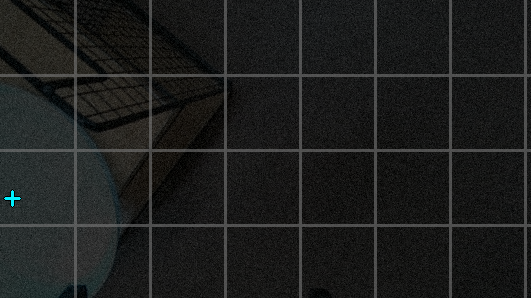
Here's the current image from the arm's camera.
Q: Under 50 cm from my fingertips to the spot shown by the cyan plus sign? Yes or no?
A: Yes
